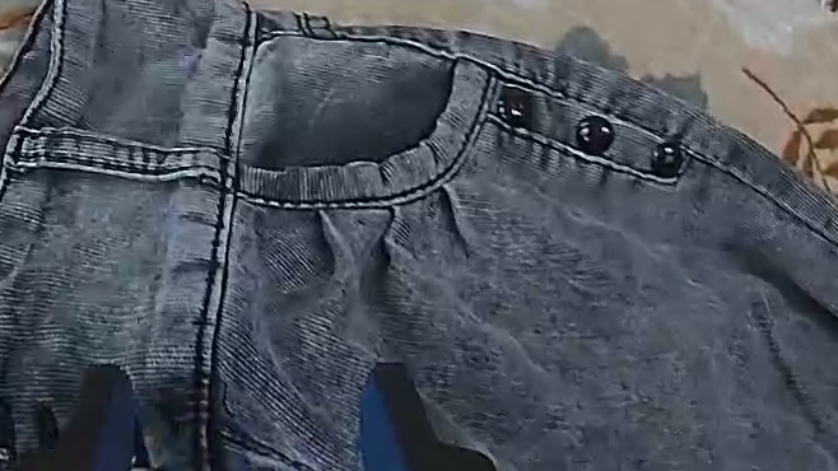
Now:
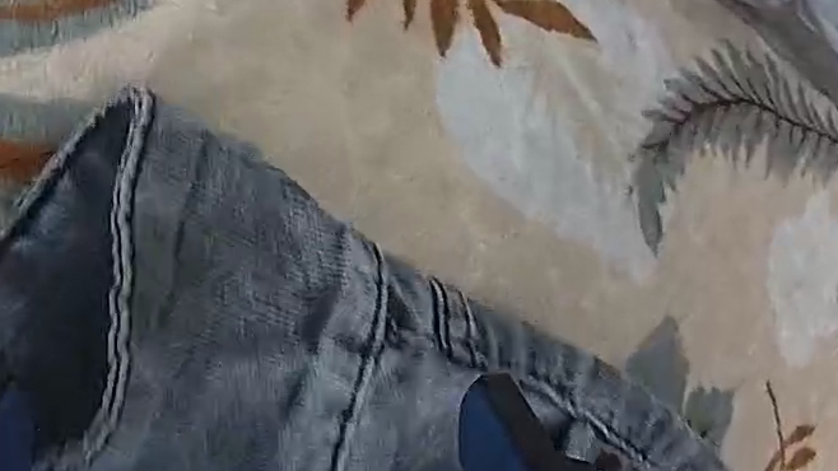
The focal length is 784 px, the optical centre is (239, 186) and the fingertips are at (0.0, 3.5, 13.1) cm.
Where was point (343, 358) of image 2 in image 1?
[225, 46]
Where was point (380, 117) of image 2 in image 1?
out of view
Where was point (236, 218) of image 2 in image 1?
out of view
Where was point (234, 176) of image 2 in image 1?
out of view
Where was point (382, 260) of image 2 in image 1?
[245, 2]
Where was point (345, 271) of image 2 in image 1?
[217, 6]
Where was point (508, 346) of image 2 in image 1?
[369, 35]
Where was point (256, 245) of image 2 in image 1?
[156, 5]
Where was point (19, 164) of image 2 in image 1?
[18, 20]
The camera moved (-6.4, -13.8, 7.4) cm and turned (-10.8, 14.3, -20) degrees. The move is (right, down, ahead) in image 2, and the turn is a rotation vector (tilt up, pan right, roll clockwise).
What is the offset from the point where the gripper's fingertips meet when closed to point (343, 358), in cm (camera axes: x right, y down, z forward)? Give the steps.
In image 1: (225, 46)
Lens distortion: small
With the camera's turn undone = (225, 46) rotated by (10.8, -14.3, 20) degrees = (103, -150)
Shift in y = -150 − 358 = -508 px
Pixels from centre = -150 − 186 = -336 px
Depth = (focal length × move down − pixels from centre × move ahead) / shift = (784 × (-13.8) − (-336) × 7.4) / (-508) = (-10819.2 − (-2486.4)) / (-508) = -8332.8 / (-508) = 16.4 cm
Right of the camera = (x − centre x) × depth / focal length = (343 − 239) × 16.4 / 784 = 2.2 cm
Down from the camera = (y − centre y) × depth / focal length = (358 − 186) × 16.4 / 784 = 3.6 cm
Offset = (right, down, depth) − fingertips = (2.2, 3.6, 16.4) − (0.0, 3.5, 13.1) = (2.2, 0.1, 3.3) cm
Would the fingertips close on that exact spot? no
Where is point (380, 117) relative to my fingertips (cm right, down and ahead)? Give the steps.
In image 1: out of view, so can't triangulate
Estimated depth ≈ 20.2 cm
Right of the camera = (x − centre x) × depth / focal length = (380 − 239) × 20.2 / 784 = 3.6 cm
Down from the camera = (y − centre y) × depth / focal length = (117 − 186) × 20.2 / 784 = -1.8 cm
Offset = (right, down, depth) − fingertips = (3.6, -1.8, 20.2) − (0.0, 3.5, 13.1) = (3.6, -5.3, 7.1) cm
Would the fingertips close on that exact spot? no
